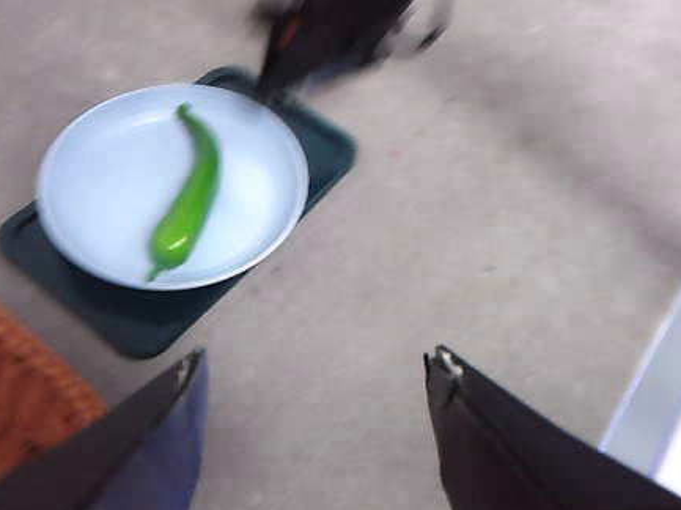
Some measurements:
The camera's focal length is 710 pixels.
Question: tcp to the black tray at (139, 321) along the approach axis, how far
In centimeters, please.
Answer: 33.4

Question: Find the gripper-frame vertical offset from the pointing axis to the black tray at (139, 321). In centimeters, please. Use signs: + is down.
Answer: 16.7

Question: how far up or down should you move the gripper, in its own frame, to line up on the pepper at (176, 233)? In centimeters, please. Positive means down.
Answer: 11.6

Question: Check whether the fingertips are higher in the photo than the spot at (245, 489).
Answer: yes

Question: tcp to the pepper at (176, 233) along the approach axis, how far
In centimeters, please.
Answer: 37.4

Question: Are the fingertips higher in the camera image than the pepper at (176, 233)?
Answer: no

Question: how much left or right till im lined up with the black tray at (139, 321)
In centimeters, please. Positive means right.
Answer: -12.8

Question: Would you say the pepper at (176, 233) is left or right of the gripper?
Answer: left

